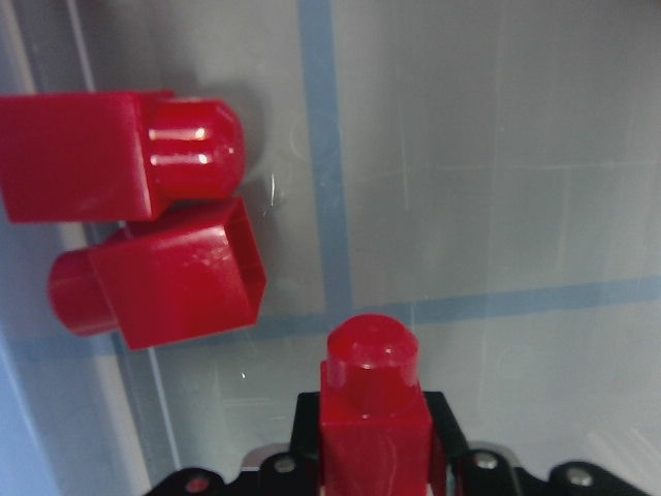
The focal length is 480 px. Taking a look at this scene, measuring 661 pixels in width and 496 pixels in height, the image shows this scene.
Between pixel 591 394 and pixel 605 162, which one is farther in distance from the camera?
pixel 591 394

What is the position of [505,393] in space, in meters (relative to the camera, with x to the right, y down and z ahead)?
(0.069, 0.057, 0.191)

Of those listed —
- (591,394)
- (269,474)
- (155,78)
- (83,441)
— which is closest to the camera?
(269,474)

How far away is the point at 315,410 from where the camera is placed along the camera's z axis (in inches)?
5.66

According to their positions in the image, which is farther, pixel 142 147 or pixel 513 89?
pixel 513 89

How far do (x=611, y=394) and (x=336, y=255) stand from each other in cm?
12.9

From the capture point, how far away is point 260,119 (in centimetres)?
14.9

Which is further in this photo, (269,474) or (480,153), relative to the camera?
(480,153)

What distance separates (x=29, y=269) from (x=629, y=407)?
0.23m

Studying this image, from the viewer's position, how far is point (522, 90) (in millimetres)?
151

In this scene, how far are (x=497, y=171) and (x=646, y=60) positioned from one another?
5.6 centimetres

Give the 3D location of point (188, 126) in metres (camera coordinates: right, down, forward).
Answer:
(-0.036, -0.031, 0.120)

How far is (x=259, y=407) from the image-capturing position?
186 millimetres

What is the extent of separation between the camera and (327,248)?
0.17 meters

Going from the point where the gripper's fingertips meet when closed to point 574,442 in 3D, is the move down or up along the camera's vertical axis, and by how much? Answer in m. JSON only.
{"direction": "down", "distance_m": 0.024}

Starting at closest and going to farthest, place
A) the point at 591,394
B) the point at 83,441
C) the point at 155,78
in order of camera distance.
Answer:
the point at 155,78 < the point at 83,441 < the point at 591,394

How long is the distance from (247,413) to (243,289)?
0.259 ft

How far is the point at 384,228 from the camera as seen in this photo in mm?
164

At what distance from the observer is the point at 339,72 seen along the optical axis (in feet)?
0.48

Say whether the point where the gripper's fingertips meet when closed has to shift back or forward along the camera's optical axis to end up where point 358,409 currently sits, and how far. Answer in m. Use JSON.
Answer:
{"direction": "back", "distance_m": 0.026}

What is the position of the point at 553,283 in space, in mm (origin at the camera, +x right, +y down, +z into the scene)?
(81, 12, 176)

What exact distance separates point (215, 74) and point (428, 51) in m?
0.07

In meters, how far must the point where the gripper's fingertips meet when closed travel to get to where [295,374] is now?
0.04

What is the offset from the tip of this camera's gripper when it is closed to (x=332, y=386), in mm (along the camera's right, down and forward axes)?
(-13, -17, -19)

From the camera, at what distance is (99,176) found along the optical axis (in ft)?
0.38

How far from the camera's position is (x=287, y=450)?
0.12 m

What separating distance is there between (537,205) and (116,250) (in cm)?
13.4
